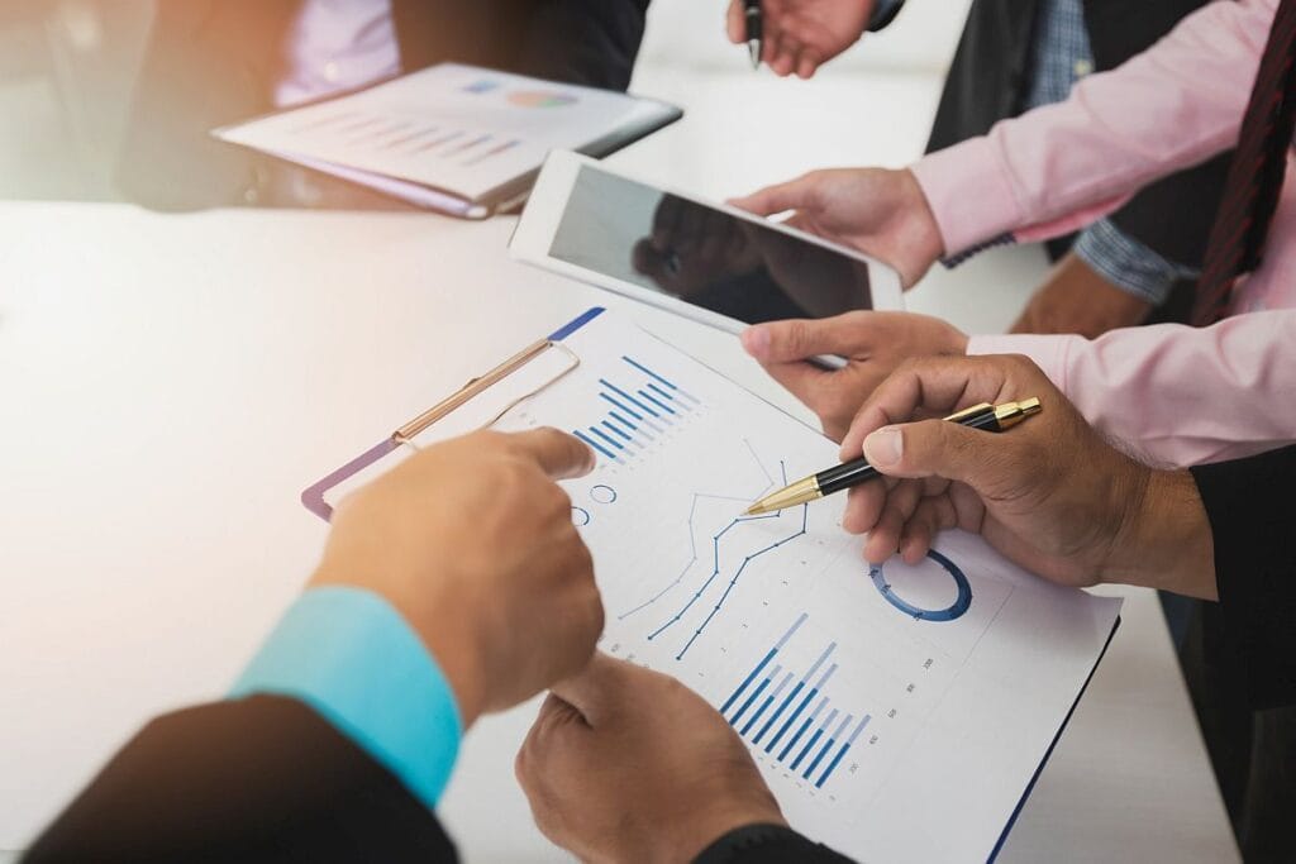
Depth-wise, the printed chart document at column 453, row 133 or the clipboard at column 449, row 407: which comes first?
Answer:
Going with the clipboard.
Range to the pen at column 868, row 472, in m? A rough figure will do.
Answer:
It's roughly 0.66 m from the lens.
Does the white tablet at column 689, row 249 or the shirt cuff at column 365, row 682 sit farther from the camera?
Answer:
Probably the white tablet.
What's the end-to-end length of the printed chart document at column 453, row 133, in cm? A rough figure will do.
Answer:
It's 29 cm long.
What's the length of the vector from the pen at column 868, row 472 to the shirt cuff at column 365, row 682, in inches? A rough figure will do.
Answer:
approx 11 in
